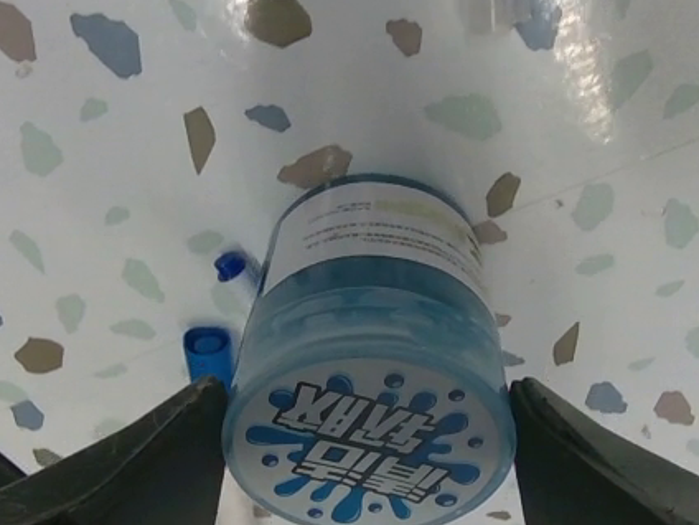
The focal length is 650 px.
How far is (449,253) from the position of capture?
154 mm

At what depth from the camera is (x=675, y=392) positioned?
220mm

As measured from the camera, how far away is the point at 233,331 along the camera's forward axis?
0.214 meters

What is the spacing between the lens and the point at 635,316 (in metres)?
0.204

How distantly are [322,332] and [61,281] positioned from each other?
119 mm

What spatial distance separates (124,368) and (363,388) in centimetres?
13.0

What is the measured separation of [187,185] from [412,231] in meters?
0.070

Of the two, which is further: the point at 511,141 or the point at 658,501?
the point at 511,141

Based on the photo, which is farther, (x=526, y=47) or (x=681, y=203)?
(x=681, y=203)

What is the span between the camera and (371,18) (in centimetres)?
16.0

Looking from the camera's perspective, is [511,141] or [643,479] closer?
[643,479]

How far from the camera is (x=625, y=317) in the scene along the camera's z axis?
0.670ft

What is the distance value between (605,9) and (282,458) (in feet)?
0.419

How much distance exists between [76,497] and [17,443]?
19.9cm

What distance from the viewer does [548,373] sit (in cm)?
21.9

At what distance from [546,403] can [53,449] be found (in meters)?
0.204

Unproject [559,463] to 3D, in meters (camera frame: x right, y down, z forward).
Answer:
(0.035, 0.033, 0.104)

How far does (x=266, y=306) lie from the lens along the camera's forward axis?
144mm

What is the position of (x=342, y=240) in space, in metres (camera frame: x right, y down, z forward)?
(-0.002, -0.005, 0.150)

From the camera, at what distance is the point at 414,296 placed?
13.3cm

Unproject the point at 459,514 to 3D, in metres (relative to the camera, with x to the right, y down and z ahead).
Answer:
(0.025, 0.057, 0.143)

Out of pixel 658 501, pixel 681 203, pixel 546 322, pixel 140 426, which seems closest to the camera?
pixel 658 501

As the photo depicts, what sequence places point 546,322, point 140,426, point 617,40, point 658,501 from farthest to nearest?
point 546,322 > point 617,40 > point 140,426 > point 658,501
